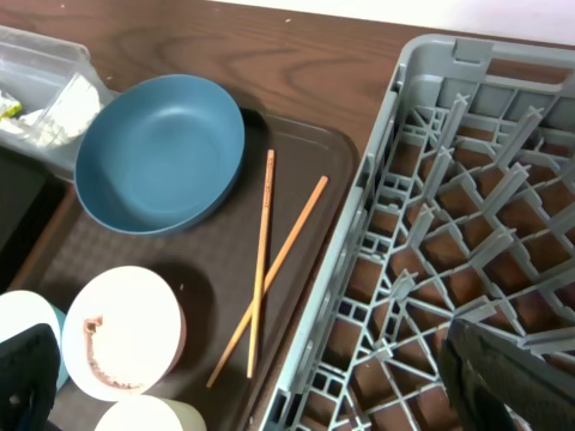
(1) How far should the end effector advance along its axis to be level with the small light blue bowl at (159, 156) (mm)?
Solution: 393mm.
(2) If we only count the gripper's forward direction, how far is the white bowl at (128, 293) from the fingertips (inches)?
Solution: 10.1in.
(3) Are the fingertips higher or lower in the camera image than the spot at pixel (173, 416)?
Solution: Higher.
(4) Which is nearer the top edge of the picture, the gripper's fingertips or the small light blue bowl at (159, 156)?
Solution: The small light blue bowl at (159, 156).
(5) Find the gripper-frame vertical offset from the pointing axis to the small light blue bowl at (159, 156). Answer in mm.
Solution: 64mm down.
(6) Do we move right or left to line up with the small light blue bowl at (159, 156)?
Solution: Left.
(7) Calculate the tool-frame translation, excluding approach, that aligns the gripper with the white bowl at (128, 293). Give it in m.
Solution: 0.120m left; 0.170m down.
